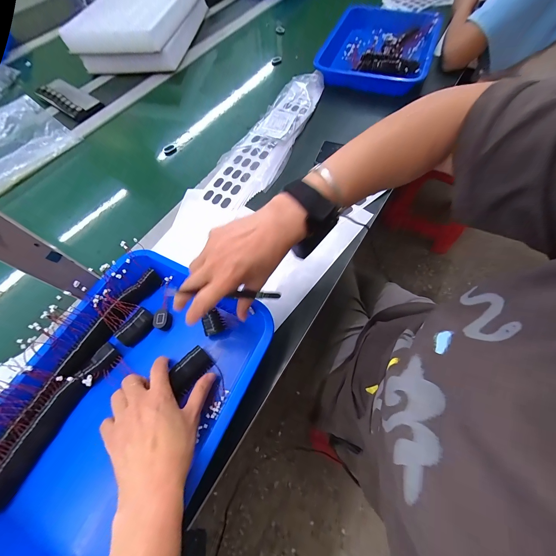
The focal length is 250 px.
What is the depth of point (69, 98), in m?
0.65
